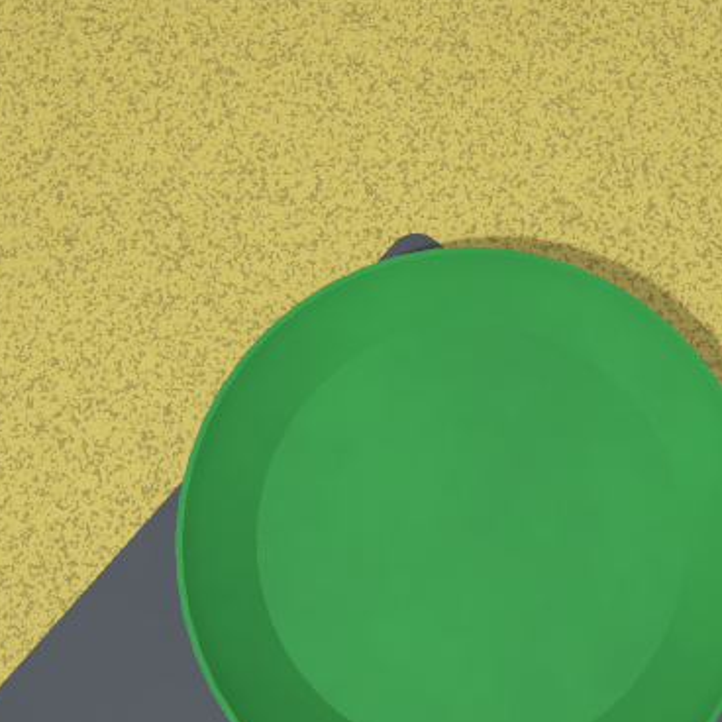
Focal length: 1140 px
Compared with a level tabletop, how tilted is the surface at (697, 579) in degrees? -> 32
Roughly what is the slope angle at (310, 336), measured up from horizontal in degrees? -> 35
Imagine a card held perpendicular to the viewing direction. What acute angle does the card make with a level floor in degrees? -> 9
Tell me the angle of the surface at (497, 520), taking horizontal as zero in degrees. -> 0
